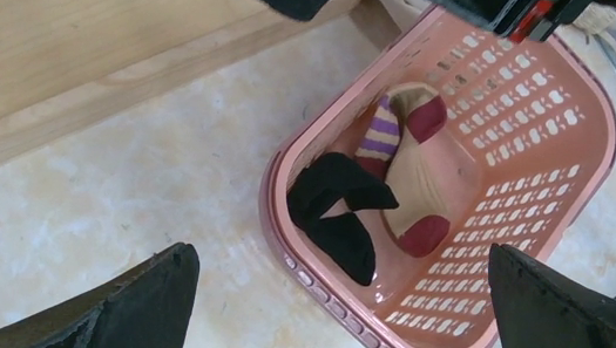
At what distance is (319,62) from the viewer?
1.820ft

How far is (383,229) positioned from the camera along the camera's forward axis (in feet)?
1.692

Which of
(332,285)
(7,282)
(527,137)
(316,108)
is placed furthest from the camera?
(316,108)

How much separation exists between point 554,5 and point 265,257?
36.0 centimetres

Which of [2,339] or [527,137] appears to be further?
[527,137]

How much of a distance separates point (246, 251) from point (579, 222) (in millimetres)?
398

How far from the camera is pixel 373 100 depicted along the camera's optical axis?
19.61 inches

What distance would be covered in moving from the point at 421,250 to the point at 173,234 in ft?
0.798

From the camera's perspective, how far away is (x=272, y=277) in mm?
487

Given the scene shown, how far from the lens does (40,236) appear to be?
44.9 cm

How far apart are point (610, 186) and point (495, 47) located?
0.979 ft

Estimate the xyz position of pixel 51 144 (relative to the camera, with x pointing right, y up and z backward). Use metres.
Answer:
(-0.229, 0.026, -0.468)

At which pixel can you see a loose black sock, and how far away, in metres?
(345, 243), 0.485 metres

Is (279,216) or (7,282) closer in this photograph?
(279,216)

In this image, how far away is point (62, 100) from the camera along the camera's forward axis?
1.412 feet

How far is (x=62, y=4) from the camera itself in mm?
497

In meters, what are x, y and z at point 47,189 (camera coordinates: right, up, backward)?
(-0.228, -0.014, -0.460)

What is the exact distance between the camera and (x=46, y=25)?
0.489 meters

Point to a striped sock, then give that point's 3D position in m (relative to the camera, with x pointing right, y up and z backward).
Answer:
(408, 162), at (0.103, 0.012, -0.511)
